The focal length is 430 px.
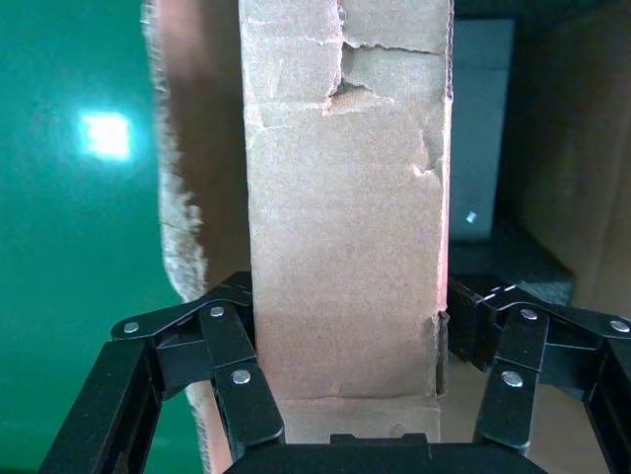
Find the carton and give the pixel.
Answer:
(346, 246)

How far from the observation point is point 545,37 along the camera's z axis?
1.317ft

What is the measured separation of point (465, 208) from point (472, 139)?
6.9 centimetres

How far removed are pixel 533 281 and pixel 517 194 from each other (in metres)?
0.146

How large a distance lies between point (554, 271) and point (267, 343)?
34.6cm

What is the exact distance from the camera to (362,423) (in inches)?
4.90

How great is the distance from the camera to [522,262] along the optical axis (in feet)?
1.303

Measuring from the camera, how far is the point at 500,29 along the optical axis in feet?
1.271

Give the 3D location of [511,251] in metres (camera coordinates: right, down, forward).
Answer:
(0.193, 0.014, 0.418)

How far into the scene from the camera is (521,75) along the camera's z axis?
0.452 meters

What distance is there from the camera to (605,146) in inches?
12.90

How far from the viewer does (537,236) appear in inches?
17.14

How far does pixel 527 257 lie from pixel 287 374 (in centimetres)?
35.7

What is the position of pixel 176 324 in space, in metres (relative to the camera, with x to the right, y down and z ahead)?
(-0.039, 0.024, 0.120)

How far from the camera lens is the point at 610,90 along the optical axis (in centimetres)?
32.2
